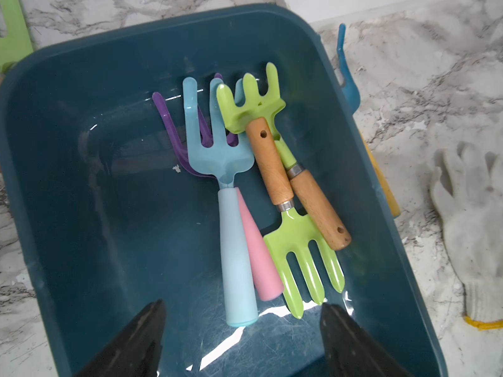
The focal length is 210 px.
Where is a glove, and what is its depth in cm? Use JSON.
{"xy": [486, 234], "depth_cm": 27.0}
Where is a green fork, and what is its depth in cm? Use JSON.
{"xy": [303, 251], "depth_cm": 22.1}
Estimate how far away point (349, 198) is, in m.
0.190
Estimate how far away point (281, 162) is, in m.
0.204
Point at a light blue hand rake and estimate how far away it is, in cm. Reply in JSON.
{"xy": [231, 228], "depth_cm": 17.5}
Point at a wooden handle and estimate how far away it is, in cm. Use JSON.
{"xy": [270, 162], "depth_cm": 20.0}
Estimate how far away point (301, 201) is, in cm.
21.4
